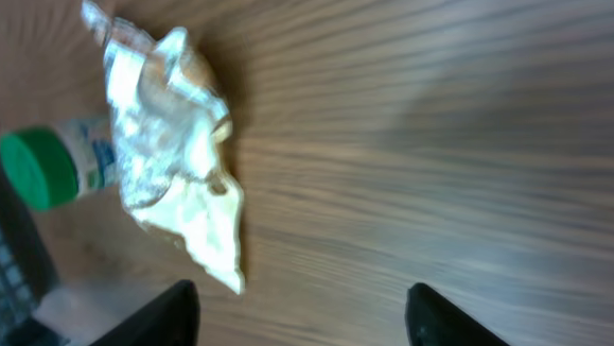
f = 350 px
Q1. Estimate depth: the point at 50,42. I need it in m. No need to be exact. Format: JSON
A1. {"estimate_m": 0.34}

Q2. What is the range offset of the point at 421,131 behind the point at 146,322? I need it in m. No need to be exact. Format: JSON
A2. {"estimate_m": 0.12}

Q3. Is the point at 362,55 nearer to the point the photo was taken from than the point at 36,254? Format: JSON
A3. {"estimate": true}

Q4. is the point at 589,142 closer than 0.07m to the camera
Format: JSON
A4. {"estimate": false}

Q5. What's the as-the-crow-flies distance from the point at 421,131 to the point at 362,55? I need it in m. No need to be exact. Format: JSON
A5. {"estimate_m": 0.05}

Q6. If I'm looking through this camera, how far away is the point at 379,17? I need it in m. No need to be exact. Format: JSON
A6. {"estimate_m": 0.18}

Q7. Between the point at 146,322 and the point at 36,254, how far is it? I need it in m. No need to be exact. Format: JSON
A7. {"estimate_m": 0.63}

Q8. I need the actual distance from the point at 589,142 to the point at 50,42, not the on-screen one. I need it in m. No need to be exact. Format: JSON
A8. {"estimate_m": 0.44}

